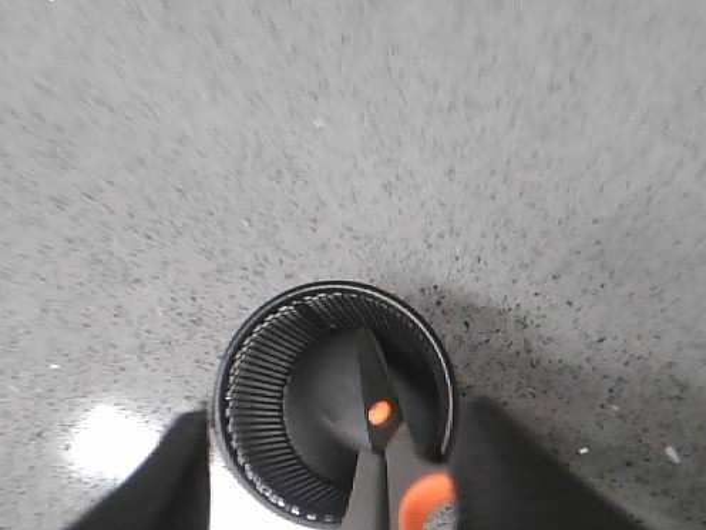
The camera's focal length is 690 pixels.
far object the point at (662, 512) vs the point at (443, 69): point at (443, 69)
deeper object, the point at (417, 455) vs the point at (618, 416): point at (618, 416)
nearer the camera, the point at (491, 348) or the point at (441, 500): point at (441, 500)
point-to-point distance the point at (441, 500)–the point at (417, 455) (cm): 4.8
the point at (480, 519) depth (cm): 8.6
